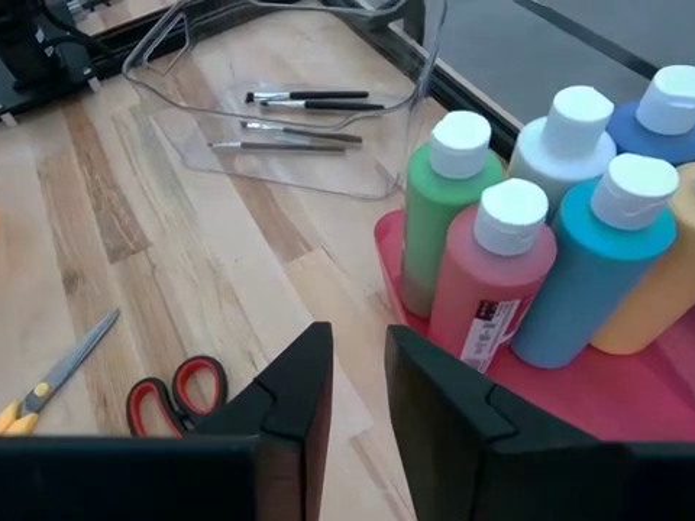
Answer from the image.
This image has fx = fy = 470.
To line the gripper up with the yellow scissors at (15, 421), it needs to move 23 centimetres left.
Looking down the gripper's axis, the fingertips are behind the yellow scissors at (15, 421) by 18 centimetres.
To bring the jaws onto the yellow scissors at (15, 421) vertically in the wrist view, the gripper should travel 17 centimetres down.
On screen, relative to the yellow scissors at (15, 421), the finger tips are higher.
